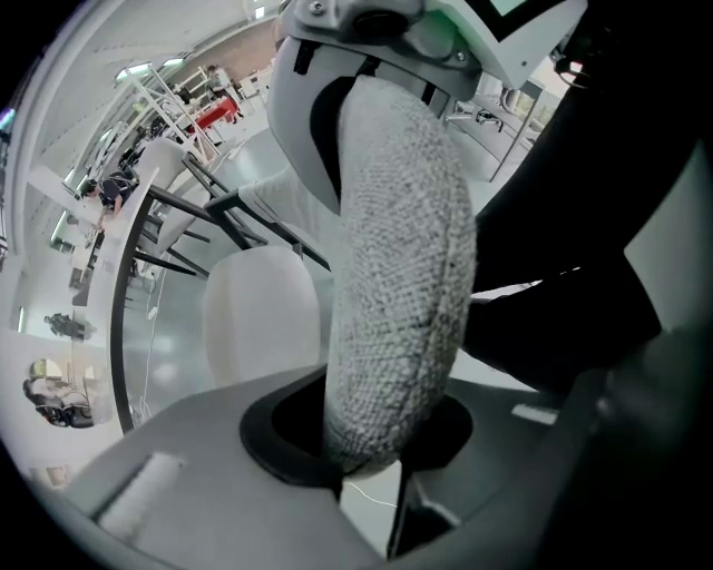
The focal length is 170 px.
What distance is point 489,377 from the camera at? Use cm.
65.1 centimeters
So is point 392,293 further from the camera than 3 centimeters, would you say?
yes
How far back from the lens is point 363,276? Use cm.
6.3 centimeters
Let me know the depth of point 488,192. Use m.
0.952 meters
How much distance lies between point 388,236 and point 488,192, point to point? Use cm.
149.5 centimeters
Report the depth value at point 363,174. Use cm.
6.2 centimeters
